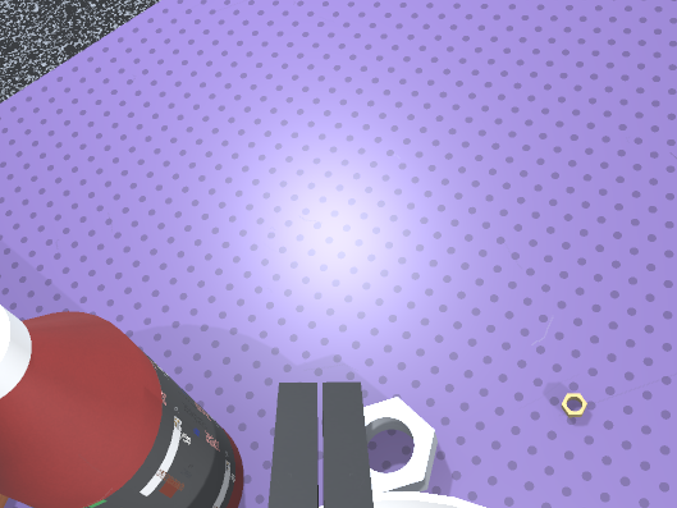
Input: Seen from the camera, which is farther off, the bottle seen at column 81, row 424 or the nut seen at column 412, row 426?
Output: The nut is further.
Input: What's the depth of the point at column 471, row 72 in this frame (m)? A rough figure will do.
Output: Approximately 0.50 metres.
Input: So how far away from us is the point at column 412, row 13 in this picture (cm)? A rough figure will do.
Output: 52 centimetres.
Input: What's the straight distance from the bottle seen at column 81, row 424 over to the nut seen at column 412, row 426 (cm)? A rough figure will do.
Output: ~16 centimetres
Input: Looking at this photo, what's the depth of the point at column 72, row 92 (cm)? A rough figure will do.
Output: The depth is 54 centimetres.
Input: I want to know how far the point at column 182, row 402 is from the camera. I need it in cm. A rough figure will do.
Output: It's 35 centimetres away.
